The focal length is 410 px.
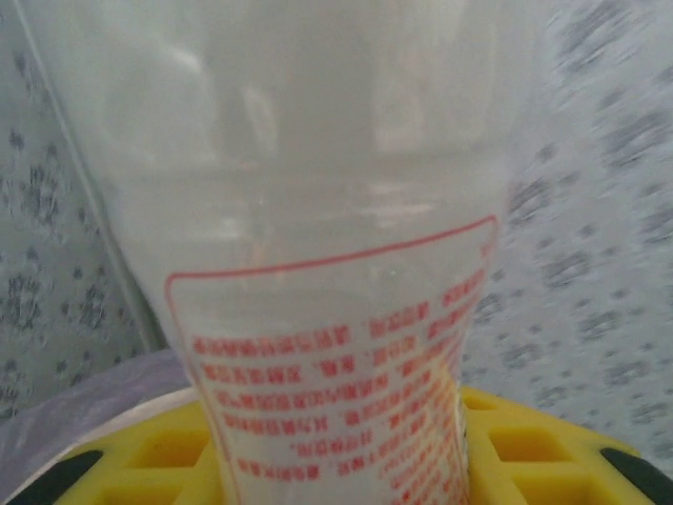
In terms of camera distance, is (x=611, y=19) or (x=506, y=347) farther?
(x=506, y=347)

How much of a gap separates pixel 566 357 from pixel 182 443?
0.48 meters

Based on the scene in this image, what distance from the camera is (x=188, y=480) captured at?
0.06 metres

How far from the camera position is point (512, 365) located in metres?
0.48

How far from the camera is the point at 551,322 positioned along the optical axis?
42.8cm

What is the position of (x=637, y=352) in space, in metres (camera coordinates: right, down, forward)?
(0.315, 0.106, 0.434)

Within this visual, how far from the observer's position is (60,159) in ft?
1.10

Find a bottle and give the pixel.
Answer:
[337, 316]

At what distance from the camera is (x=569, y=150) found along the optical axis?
31.8 centimetres

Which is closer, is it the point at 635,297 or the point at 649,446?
the point at 635,297

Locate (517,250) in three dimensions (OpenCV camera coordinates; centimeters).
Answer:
(16.4, -0.2, 38.2)

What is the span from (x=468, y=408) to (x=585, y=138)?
0.31m

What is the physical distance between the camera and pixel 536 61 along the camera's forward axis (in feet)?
0.92

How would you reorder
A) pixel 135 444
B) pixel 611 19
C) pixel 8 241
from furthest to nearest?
pixel 8 241, pixel 611 19, pixel 135 444

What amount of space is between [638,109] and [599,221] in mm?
95

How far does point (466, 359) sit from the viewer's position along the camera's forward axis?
0.48 m

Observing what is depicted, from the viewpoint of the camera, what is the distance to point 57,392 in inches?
14.70

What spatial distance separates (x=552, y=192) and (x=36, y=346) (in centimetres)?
45.0
